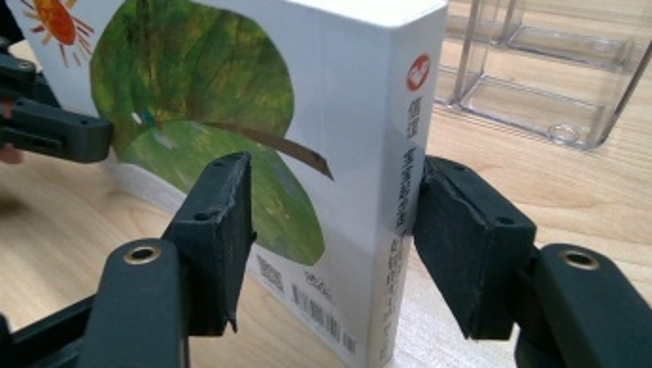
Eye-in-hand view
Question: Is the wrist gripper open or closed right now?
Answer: Open

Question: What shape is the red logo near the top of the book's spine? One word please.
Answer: Round

Question: What's the z-distance of the book at (203,68) from the camera? Answer in inches.
Answer: 4.1

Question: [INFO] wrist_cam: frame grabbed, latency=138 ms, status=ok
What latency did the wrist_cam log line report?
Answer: 138 ms

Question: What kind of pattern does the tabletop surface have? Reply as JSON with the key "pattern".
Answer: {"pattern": "wood grain"}

